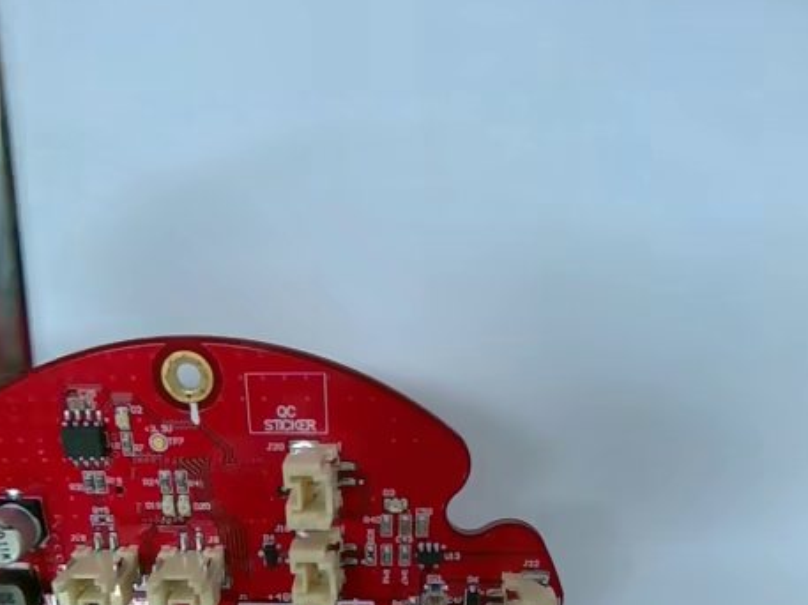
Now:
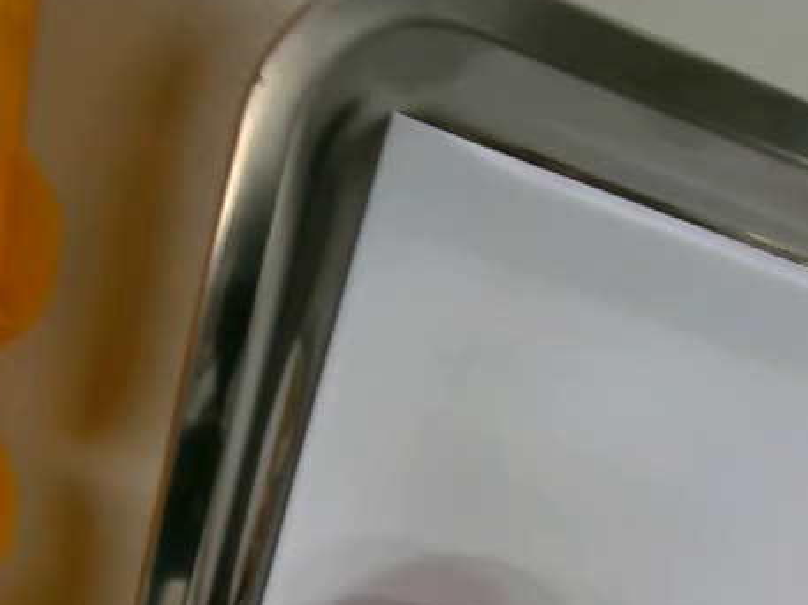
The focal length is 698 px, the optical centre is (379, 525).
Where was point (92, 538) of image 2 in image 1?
out of view
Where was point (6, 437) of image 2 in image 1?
out of view
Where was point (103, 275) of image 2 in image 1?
out of view
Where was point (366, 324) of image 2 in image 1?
out of view
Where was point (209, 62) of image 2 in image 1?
out of view
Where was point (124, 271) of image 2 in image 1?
out of view
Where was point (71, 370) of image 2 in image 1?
out of view
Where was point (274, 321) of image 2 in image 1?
out of view
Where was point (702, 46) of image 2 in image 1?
out of view
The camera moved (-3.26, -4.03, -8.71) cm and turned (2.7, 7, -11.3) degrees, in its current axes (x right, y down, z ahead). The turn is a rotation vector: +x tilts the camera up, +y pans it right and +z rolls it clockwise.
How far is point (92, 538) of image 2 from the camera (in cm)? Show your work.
Same point in image 1: out of view, so can't triangulate
Depth by eye ≈ 18.0 cm
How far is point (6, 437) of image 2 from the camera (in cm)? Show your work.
Same point in image 1: out of view, so can't triangulate
Depth by eye ≈ 17.0 cm
